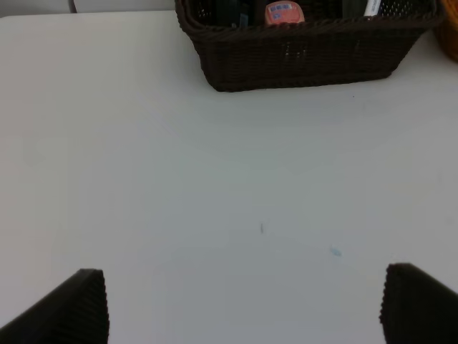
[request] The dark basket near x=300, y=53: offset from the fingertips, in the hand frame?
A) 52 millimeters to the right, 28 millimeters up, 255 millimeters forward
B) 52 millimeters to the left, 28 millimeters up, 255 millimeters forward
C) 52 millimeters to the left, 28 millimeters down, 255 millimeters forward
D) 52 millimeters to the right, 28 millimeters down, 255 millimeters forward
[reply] A)
